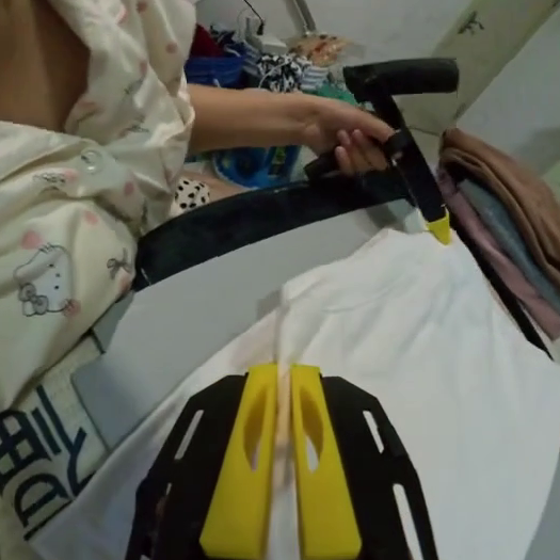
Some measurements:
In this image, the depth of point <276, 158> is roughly 146cm.
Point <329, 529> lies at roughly 5cm from the camera.
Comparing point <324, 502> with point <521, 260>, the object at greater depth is point <521, 260>.
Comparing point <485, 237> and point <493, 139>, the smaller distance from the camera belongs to point <485, 237>.
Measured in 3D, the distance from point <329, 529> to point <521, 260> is 80cm.
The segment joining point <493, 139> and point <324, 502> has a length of 429cm.
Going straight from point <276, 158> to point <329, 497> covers 154cm.
